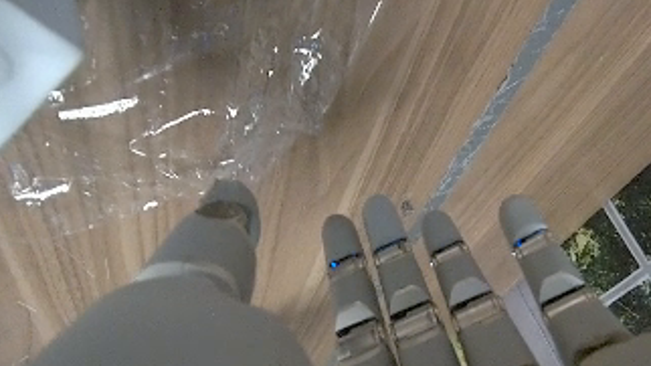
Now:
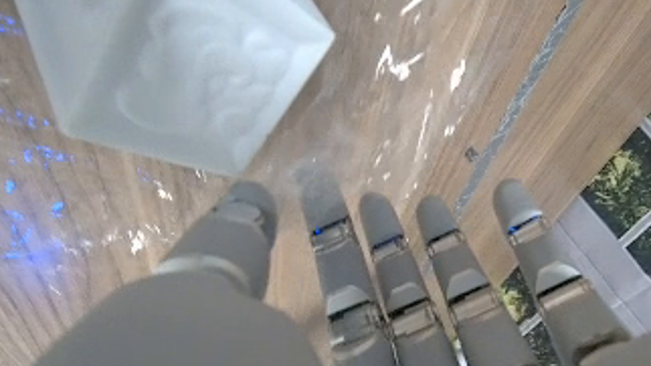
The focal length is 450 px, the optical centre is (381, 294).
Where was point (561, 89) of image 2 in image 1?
[510, 159]
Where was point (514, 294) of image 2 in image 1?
hidden
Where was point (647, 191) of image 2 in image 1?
[604, 273]
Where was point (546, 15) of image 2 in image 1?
[486, 82]
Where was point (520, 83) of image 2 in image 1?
[461, 145]
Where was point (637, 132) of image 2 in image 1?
[600, 213]
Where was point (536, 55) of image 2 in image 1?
[478, 120]
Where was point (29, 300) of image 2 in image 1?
out of view
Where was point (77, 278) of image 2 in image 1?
out of view
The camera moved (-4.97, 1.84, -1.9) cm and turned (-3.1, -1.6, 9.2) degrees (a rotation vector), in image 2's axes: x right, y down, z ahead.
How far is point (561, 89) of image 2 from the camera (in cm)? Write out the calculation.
In image 1: (510, 159)
Lens distortion: small, but non-square pixels can throw off triangulation
Estimated depth ~ 34.3 cm
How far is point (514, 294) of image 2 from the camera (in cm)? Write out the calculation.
In image 1: hidden, so can't triangulate
Estimated depth ~ 74.5 cm
